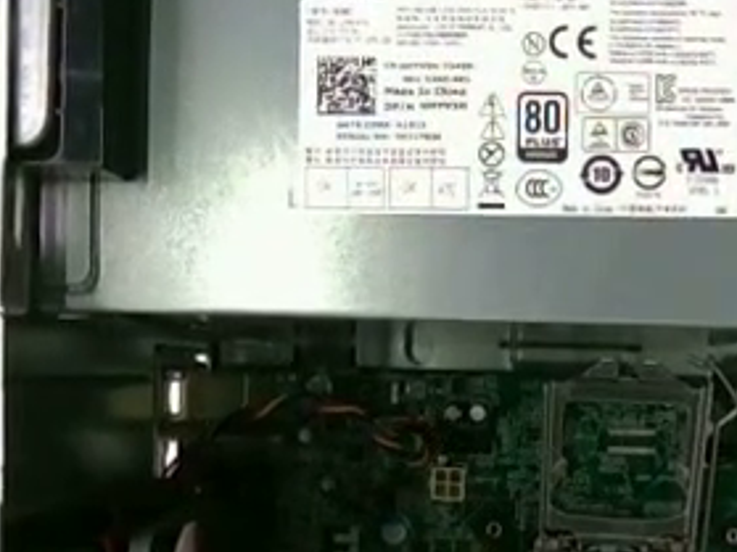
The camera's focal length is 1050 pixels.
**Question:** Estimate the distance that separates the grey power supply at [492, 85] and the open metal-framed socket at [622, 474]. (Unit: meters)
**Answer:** 0.166 meters.

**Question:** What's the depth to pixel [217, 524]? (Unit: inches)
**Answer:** 10.2 inches.

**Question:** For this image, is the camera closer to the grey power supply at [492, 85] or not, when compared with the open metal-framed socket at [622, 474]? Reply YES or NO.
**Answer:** YES.

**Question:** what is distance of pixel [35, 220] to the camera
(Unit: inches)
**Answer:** 7.6 inches.

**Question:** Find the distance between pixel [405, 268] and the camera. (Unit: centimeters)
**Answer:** 18.6 centimeters.

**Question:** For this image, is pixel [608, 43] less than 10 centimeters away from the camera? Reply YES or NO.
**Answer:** NO.

